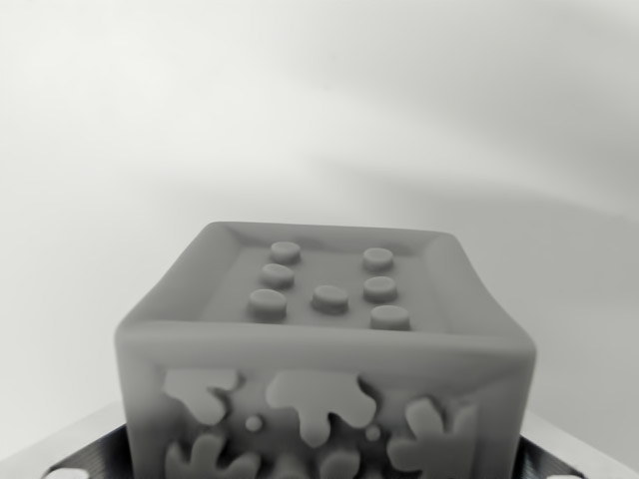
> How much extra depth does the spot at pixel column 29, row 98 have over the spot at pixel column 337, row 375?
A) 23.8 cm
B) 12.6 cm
B
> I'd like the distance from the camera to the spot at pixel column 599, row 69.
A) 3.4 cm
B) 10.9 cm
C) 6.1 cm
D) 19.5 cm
D
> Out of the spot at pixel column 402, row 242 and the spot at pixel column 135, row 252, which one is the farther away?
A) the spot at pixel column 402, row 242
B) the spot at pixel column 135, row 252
B
